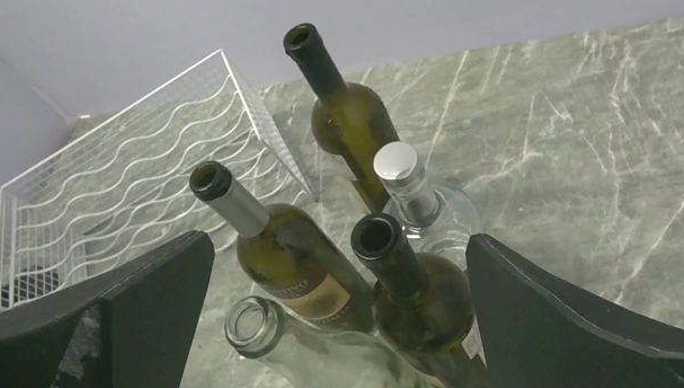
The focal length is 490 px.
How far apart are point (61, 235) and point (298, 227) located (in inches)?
23.90

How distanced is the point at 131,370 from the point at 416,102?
636mm

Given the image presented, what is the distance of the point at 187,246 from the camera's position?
132 millimetres

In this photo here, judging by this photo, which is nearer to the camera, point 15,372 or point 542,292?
point 15,372

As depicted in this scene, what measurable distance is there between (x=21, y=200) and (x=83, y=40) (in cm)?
31.4

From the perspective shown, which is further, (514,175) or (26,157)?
(26,157)

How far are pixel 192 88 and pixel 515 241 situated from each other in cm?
62.6

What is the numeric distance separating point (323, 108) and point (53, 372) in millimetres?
382

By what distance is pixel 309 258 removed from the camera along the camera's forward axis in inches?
16.26

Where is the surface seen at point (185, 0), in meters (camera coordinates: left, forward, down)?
(0.230, 0.714, -0.285)

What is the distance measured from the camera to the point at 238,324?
0.871ft

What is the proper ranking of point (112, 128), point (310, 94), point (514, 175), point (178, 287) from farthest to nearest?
point (112, 128) → point (310, 94) → point (514, 175) → point (178, 287)

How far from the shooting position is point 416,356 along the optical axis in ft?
1.125

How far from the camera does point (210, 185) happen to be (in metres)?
0.337

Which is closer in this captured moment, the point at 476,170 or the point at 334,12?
the point at 476,170

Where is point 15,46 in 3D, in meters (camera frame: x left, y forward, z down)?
(0.577, 0.863, -0.260)

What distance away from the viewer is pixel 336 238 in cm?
62.8

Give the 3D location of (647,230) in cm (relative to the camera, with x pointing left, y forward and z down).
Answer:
(-31.5, 49.3, 3.8)

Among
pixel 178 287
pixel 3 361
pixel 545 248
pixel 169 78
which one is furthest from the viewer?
pixel 169 78

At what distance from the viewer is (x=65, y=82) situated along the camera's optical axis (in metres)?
0.931

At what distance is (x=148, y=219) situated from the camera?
2.535ft

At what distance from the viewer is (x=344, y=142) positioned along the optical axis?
17.71 inches

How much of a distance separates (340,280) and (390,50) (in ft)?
1.359
